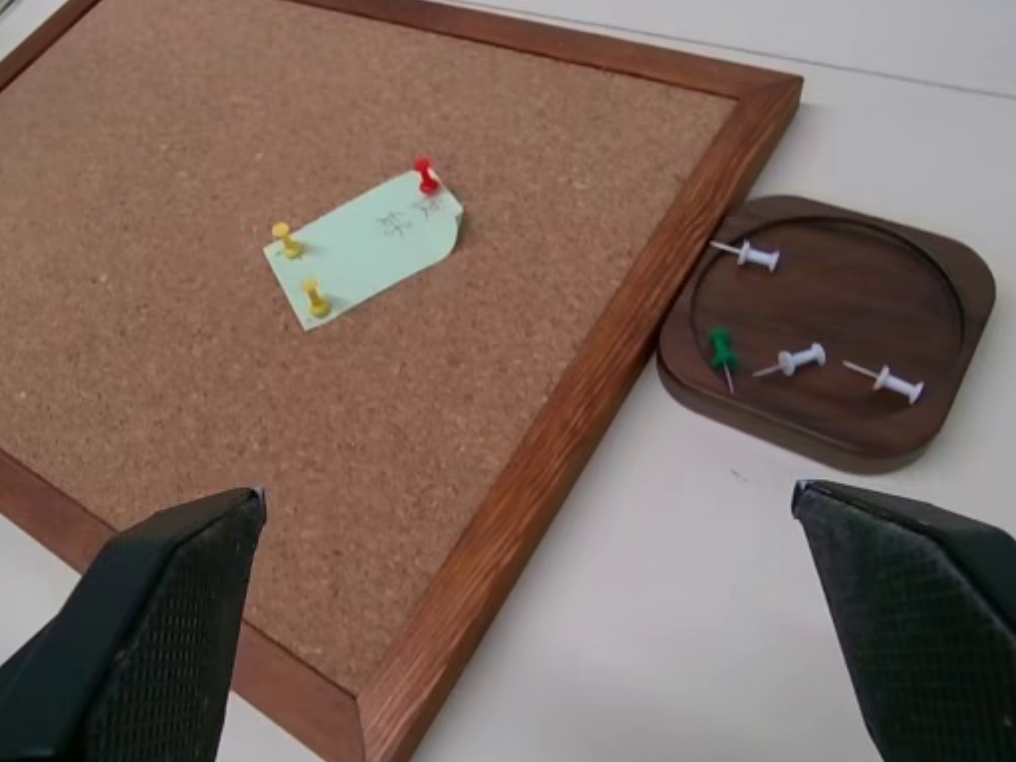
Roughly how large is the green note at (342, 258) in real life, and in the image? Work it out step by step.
Actual span: about 7.5 cm
Edge pixels: (282, 290), (455, 200)
Span in pixels = sqrt((455 - 282)^2 + (290 - 200)^2) = 195 px
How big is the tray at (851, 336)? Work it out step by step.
Actual span: about 8.8 cm
Edge pixels: (691, 272), (960, 380)
Span in pixels = sqrt((960 - 691)^2 + (380 - 272)^2) = 290 px
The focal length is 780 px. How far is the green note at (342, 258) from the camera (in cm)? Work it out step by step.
Distance from the camera = focal length * actual span / span in pixels = 780 * 7.5 / 195 = 30.0 cm
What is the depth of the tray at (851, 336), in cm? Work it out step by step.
Distance from the camera = focal length * actual span / span in pixels = 780 * 8.8 / 290 = 23.7 cm
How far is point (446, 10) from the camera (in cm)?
35.9
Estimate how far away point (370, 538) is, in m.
0.240
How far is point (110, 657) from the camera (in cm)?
6.2
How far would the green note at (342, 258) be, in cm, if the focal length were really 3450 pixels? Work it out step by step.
Distance from the camera = focal length * actual span / span in pixels = 3450 * 7.5 / 195 = 132.7 cm
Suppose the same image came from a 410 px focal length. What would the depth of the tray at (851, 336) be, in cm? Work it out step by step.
Distance from the camera = focal length * actual span / span in pixels = 410 * 8.8 / 290 = 12.4 cm
